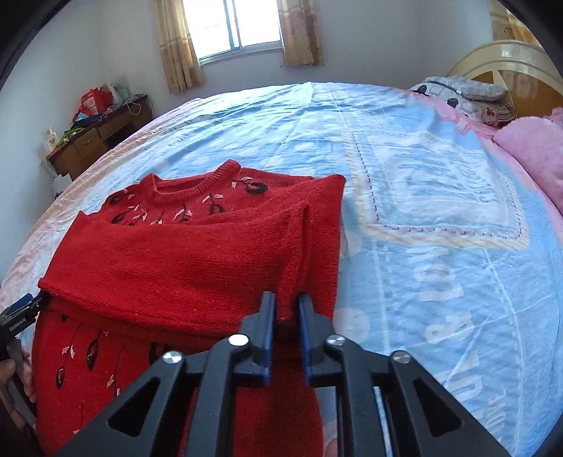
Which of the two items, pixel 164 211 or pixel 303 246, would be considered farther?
pixel 164 211

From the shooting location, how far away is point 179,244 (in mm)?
164

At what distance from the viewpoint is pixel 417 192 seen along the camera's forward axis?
0.667 feet

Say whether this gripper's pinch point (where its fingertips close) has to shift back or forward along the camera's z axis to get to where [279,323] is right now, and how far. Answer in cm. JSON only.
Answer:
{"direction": "back", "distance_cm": 2.9}

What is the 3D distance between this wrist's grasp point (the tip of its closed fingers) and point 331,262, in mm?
38

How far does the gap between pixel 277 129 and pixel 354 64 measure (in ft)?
5.802

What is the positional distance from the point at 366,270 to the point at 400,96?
88.9cm

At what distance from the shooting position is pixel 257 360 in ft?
0.225

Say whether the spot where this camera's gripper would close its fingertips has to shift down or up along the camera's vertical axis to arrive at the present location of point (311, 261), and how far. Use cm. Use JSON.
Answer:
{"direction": "up", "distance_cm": 2.5}

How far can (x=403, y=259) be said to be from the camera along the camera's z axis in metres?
0.151

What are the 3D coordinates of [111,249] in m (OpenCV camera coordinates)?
(-0.184, 0.008, 0.177)

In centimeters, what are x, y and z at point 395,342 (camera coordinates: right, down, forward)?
(6.9, 6.1, 10.9)

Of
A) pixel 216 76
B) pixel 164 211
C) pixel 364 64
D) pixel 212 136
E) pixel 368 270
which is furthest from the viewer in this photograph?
pixel 216 76

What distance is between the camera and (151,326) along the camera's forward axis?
0.377 feet

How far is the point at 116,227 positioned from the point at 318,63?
1.927 metres

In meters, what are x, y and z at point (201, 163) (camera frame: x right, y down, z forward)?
(-0.132, -0.125, 0.315)

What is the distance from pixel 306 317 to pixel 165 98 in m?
2.575

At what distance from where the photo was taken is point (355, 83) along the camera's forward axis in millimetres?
1464

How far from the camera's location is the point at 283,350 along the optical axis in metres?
0.099

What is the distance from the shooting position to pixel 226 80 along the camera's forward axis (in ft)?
5.212

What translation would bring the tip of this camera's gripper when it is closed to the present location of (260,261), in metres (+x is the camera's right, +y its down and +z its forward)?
(-0.015, -0.025, 0.004)

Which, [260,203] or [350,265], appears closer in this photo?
[350,265]

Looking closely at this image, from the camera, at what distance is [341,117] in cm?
39.4

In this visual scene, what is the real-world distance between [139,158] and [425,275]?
60.1 centimetres

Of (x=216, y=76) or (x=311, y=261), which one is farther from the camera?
(x=216, y=76)

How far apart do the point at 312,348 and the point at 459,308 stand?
12.5 centimetres

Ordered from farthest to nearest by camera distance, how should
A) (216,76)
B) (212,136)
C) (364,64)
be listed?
(216,76) > (364,64) > (212,136)
